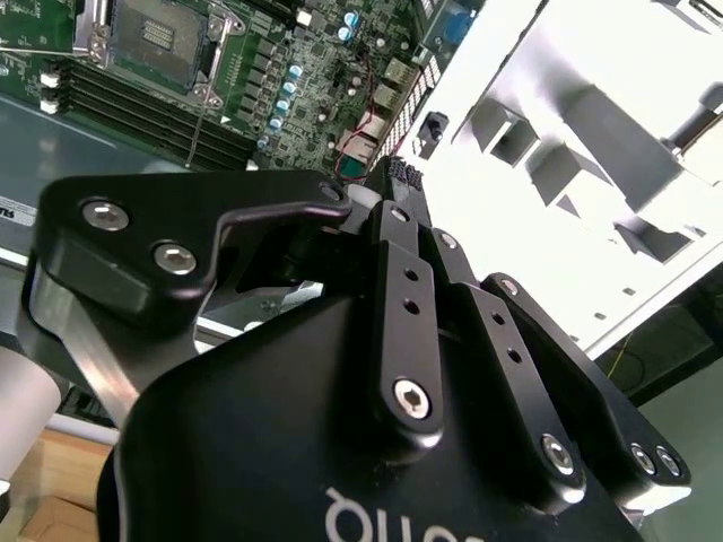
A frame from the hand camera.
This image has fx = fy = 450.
Let me know the depth of the spot at [568, 448]. Give it in meters. Return JSON.
Answer:
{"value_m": 0.078}
what is distance of the spot at [601, 58] to the camera
Give it in meters. Return JSON.
Answer:
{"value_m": 0.307}
So how far away from us is the spot at [57, 143] in this picture (meters)? Return JSON.
Answer:
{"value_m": 0.317}
I'd like the distance from the camera to the spot at [111, 318]. Give it in meters. Return JSON.
Answer:
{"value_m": 0.072}
whats closer to the camera the spot at [552, 47] or the spot at [577, 317]
Return JSON.
Answer:
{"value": "spot at [552, 47]"}
So how far away from us is the spot at [412, 348] in this picture (meters)? Return JSON.
Answer:
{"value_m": 0.080}
What's the spatial distance between the spot at [601, 58] and the spot at [57, 143] (meters)? Return JSON.
Answer:
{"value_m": 0.389}
